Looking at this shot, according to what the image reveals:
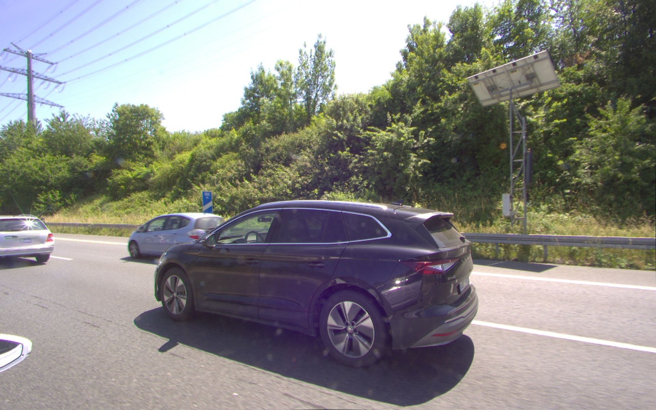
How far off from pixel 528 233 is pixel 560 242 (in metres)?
1.90

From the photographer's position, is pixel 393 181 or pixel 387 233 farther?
pixel 393 181

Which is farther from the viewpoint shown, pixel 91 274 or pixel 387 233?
pixel 91 274

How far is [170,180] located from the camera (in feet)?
98.4

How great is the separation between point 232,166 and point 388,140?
13075 mm

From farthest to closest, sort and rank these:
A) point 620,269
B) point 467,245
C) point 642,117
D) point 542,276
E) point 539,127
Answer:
point 539,127
point 642,117
point 620,269
point 542,276
point 467,245

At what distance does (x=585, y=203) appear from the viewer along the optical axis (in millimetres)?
13079

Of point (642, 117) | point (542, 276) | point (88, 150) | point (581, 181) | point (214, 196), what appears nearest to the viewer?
point (542, 276)

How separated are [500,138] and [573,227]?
6.95 metres

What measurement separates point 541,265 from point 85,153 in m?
51.1

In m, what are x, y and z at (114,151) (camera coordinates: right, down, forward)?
(-24.76, -6.69, 38.88)

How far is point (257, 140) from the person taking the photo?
92.1ft

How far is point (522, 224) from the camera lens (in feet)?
38.8

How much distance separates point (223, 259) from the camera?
4.06m

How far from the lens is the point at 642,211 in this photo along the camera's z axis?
11949 mm

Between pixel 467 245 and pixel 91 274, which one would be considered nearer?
pixel 467 245

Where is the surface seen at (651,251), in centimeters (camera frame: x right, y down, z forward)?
(867, 104, 899)

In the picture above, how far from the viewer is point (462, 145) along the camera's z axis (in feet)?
54.4

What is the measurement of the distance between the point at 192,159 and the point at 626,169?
2815 cm

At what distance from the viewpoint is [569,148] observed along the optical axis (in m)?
14.7

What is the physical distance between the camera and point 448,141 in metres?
17.0

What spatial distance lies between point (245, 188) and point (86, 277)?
50.2ft

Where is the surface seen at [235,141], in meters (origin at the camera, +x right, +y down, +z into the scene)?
(-7.67, -5.50, 27.72)
